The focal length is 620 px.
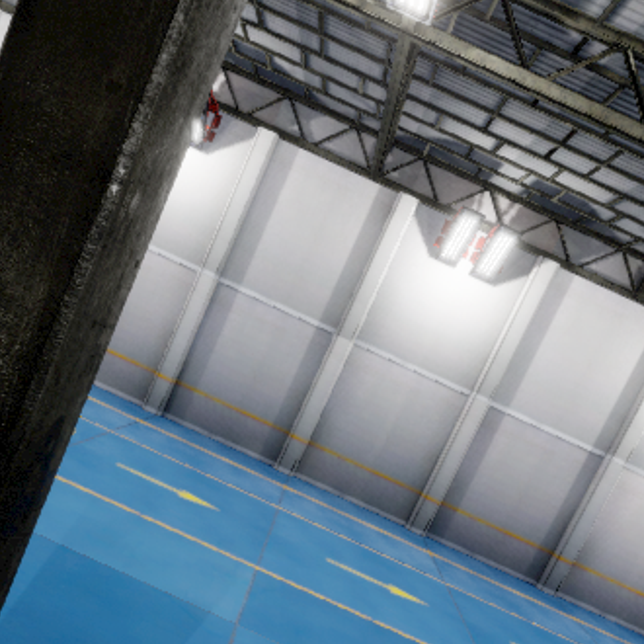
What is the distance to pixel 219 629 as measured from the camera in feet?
22.6

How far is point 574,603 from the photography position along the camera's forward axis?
16504mm

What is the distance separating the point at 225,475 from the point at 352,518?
11.5ft

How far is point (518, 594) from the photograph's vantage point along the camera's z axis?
14.8 meters

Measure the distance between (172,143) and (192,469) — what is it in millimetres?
11941

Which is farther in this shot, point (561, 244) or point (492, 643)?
point (561, 244)

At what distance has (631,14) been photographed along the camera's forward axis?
924cm

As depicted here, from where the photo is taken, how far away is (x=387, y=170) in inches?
678

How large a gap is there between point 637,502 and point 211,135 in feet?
49.3

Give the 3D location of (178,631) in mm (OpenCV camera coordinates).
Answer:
(-1604, 3463, 6448)

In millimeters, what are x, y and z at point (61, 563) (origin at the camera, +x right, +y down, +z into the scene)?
(-3049, 2824, 6832)

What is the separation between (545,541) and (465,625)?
6835mm

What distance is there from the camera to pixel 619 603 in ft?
54.1

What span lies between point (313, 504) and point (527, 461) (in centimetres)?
622

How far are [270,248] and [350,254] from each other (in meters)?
2.13

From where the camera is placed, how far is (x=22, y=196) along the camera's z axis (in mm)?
1741

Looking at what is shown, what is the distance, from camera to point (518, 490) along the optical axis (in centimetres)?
1673

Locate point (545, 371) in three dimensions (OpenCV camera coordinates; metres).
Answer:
(5.96, 1.45, 16.90)

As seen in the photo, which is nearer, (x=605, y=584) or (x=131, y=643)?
(x=131, y=643)

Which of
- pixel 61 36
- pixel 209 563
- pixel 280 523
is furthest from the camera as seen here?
pixel 280 523

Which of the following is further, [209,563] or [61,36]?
[209,563]

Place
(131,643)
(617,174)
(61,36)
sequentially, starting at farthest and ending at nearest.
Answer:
1. (617,174)
2. (131,643)
3. (61,36)

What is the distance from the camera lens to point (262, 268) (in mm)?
17188
